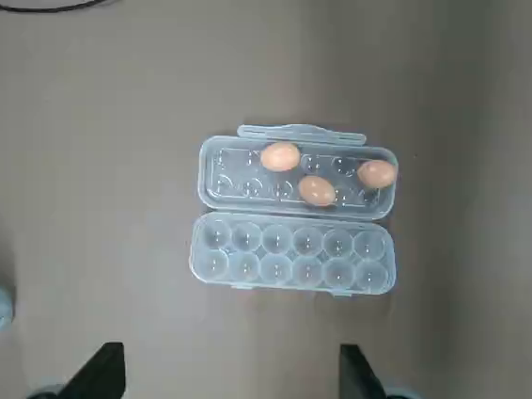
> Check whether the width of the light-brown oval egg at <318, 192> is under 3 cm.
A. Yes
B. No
B.
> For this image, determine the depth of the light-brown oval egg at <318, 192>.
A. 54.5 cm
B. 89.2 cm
A.
